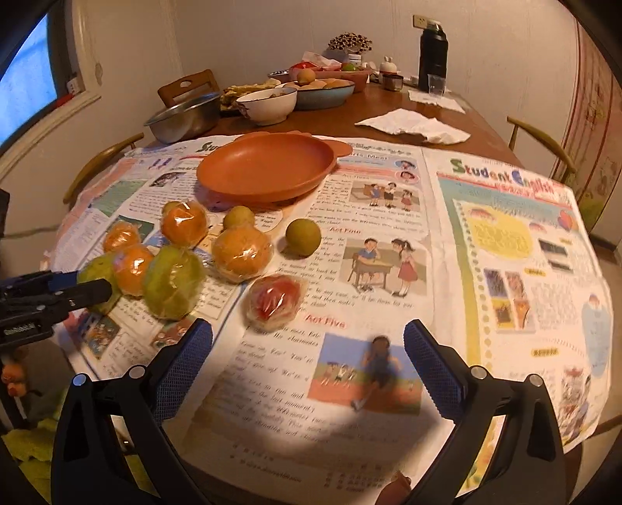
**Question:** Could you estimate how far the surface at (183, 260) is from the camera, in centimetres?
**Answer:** Roughly 13.7 cm from the viewpoint.

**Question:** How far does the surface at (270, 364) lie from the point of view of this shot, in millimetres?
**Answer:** 123 mm, roughly.

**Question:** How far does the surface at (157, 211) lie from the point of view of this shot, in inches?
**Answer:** About 9.4 in from the camera.

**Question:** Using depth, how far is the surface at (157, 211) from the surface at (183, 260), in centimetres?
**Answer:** It's about 15.3 cm.

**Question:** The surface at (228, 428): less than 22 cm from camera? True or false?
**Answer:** true

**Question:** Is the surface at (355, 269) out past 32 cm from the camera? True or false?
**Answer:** false

